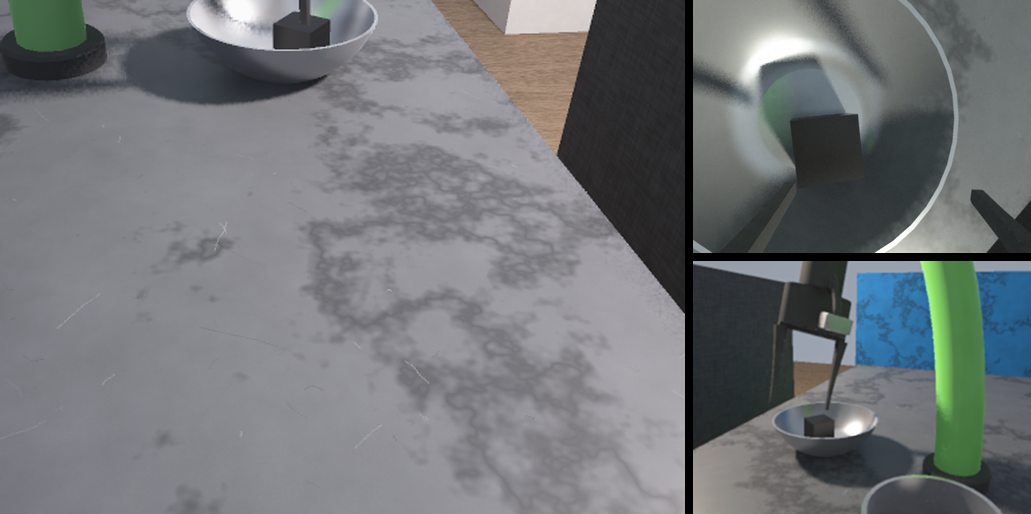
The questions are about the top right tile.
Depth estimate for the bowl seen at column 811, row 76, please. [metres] About 0.175 metres
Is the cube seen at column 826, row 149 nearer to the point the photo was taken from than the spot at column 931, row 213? Yes
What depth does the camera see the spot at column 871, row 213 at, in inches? About 6.5 inches
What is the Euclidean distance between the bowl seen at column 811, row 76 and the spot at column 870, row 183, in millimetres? About 85 millimetres
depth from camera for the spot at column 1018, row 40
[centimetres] About 21.7 centimetres
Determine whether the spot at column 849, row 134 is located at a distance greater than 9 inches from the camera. No
